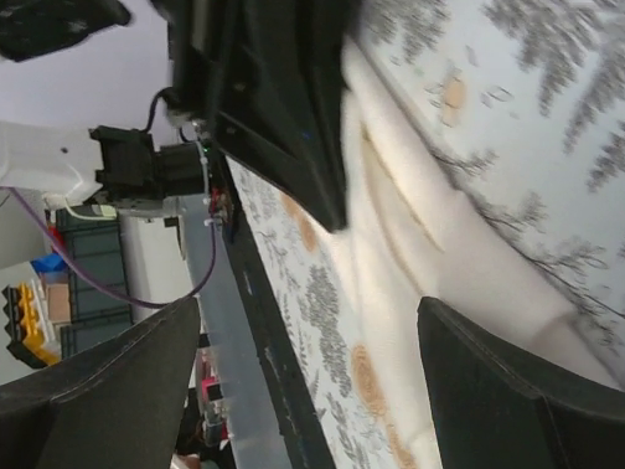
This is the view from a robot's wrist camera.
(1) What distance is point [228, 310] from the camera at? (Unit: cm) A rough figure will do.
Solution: 66 cm.
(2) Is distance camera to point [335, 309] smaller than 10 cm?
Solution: No.
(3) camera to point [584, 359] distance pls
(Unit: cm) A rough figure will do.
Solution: 13 cm.
